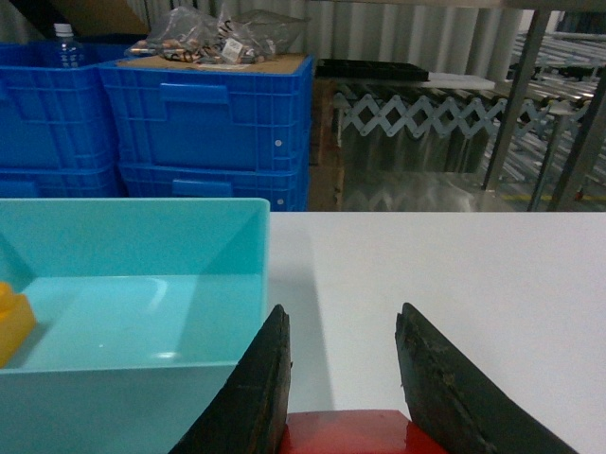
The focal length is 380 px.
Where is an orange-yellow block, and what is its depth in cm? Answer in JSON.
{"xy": [17, 321], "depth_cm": 35.1}
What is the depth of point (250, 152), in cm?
62.8
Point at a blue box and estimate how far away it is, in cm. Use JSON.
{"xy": [146, 288], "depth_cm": 43.2}
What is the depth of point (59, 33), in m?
0.832
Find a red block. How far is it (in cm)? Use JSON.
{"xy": [352, 430], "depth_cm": 7.6}
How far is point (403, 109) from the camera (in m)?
1.480
